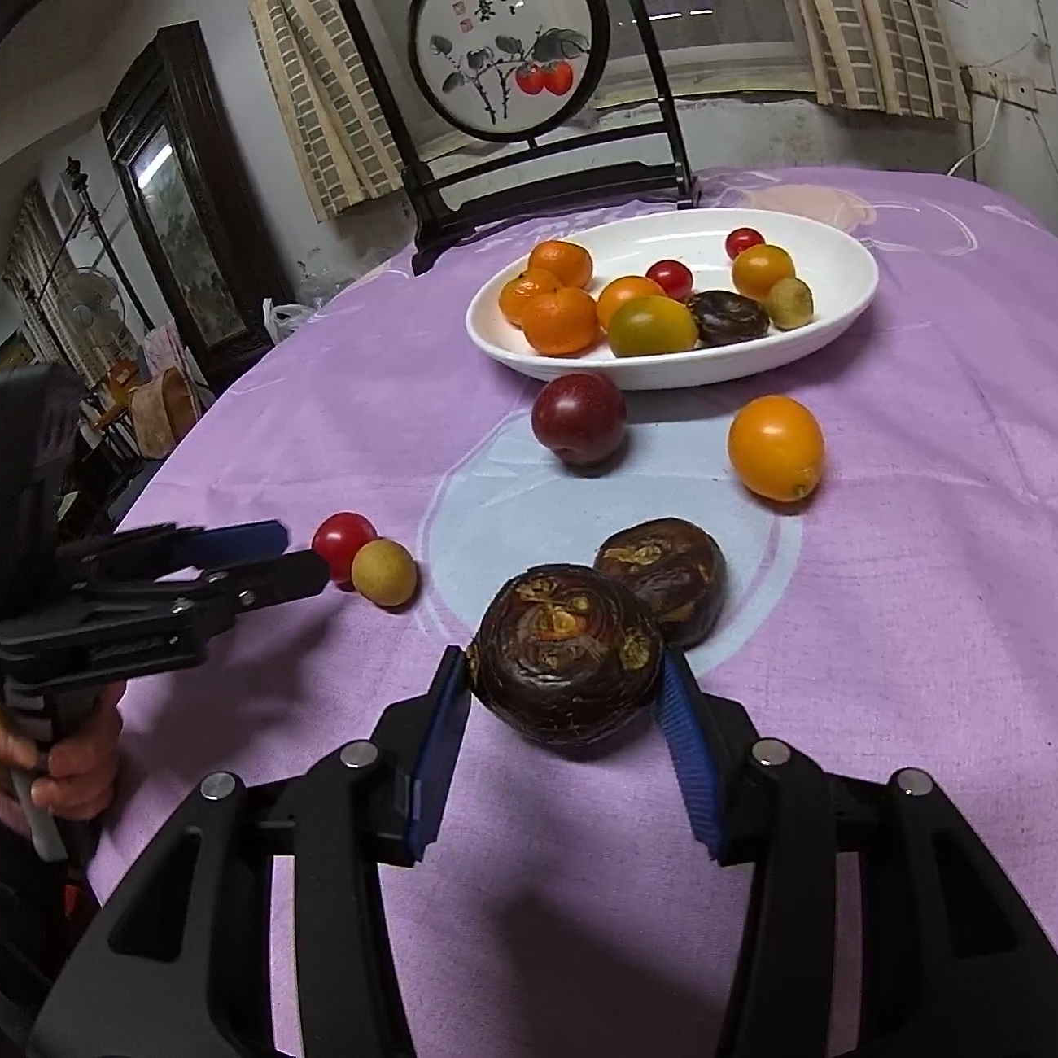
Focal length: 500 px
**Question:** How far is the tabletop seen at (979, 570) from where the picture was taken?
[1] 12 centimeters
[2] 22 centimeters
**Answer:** 1

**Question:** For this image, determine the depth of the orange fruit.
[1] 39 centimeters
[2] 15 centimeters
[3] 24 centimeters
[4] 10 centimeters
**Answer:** 2

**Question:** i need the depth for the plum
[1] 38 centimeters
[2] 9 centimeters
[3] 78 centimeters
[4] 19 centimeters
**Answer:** 4

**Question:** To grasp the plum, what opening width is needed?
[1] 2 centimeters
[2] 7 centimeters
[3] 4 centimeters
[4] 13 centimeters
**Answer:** 3

